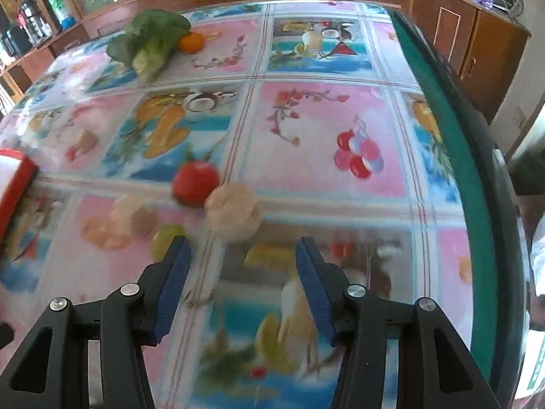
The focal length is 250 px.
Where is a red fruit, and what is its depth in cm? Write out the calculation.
Location: (197, 178)
Opposite edges: (179, 203), (209, 163)
Size in pixels = √((209 - 179)² + (203 - 163)²) = 50 px
True size ≈ 3.3 cm
Distance = focal length · true size / size in pixels = 250 · 3.3 / 50 = 16.5 cm
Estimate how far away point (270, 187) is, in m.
0.17
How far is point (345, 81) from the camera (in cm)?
22.7
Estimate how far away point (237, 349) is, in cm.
11.7
